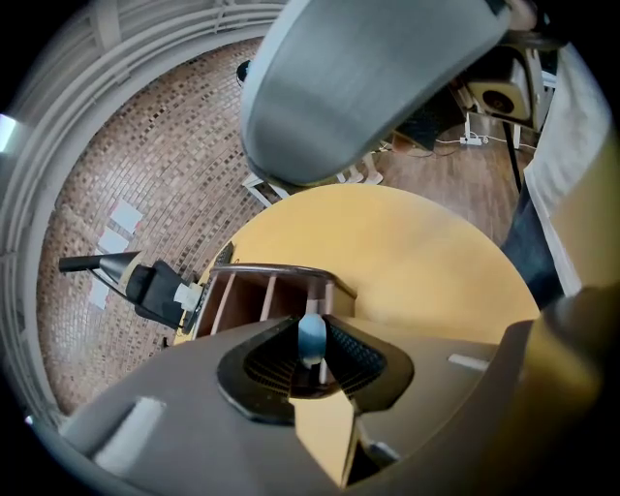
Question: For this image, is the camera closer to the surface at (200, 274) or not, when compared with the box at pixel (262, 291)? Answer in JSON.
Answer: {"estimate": false}

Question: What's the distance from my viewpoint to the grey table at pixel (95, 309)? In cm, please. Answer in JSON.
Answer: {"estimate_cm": null}

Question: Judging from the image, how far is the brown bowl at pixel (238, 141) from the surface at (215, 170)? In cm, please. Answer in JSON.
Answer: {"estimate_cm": null}

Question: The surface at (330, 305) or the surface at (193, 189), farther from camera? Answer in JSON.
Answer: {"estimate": "surface at (193, 189)"}

